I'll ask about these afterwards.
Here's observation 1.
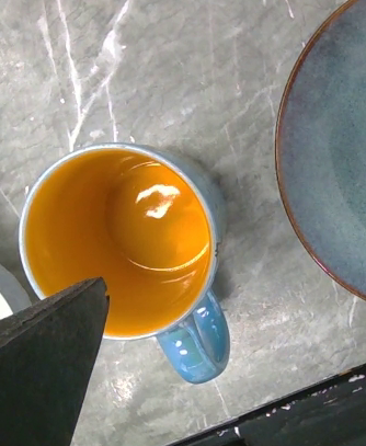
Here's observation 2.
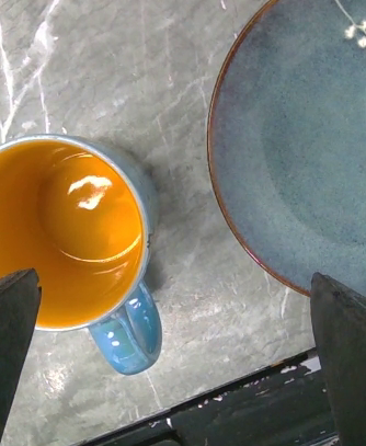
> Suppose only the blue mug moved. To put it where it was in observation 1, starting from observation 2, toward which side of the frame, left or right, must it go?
Right.
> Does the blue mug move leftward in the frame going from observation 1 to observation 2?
Yes.
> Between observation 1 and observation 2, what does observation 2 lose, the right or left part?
Left.
